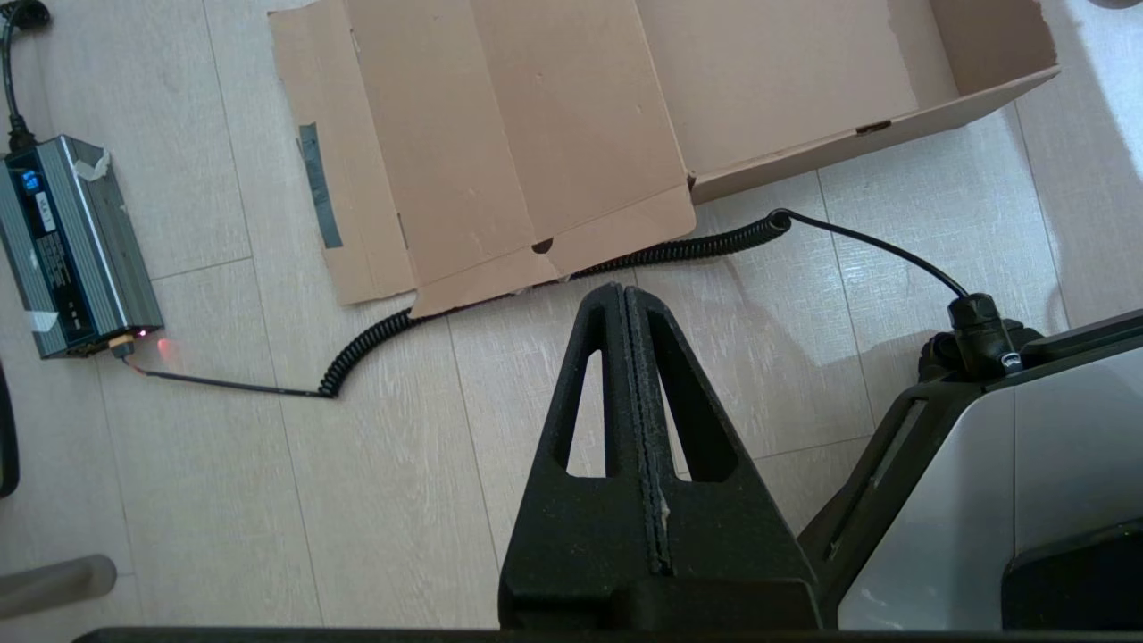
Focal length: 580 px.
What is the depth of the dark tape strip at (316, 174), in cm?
67.7
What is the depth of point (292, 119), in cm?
67.4
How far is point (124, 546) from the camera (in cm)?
69.7
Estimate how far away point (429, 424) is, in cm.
65.7
